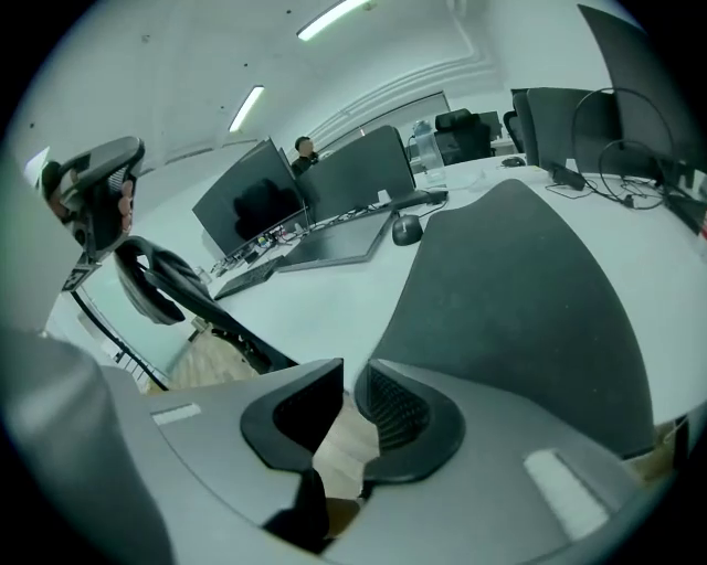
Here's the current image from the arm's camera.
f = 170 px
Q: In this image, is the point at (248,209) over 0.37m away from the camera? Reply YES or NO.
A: YES
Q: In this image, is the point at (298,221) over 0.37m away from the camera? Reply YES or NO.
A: YES
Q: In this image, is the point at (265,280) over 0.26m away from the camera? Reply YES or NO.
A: YES
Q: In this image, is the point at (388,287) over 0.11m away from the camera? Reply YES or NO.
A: YES
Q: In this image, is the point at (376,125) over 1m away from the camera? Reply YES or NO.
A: YES
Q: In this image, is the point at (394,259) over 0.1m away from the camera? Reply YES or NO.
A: YES
